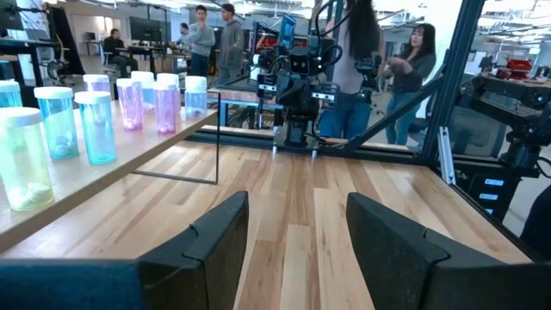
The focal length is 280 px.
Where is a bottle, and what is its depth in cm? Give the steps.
Pixel: (23, 167)
Endpoints: (15, 108), (30, 209)
Span in pixels = sqrt((30 - 15)^2 + (209 - 108)^2) = 102 px
Real span ≈ 6.5 cm
Depth = focal length * real span / span in pixels = 280 * 6.5 / 102 = 17.8 cm
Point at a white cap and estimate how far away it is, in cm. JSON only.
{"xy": [45, 93], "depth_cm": 23.4}
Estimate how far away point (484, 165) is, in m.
0.722
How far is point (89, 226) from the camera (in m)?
0.394
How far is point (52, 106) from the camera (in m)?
0.238
